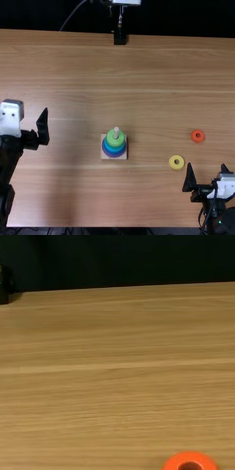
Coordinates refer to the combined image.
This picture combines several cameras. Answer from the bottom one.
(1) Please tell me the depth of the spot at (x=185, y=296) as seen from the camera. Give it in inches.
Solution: Close to 22.4 inches.
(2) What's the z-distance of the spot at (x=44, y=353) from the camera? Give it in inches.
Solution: About 18.0 inches.
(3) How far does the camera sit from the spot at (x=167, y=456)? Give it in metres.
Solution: I'd estimate 0.296 metres.
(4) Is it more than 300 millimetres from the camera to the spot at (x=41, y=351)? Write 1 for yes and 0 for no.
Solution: 1
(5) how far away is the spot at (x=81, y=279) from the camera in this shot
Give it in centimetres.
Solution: It's about 74.1 centimetres away.
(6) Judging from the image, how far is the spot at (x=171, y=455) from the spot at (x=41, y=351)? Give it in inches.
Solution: Straight line: 9.0 inches.
